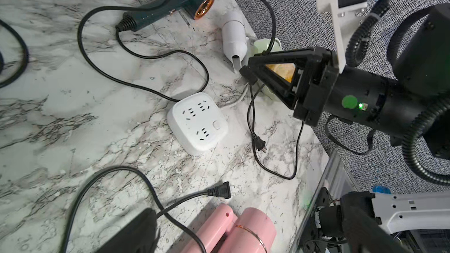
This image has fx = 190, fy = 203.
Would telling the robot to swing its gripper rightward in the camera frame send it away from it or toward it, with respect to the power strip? away from it
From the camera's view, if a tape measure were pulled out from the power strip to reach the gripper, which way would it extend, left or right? right
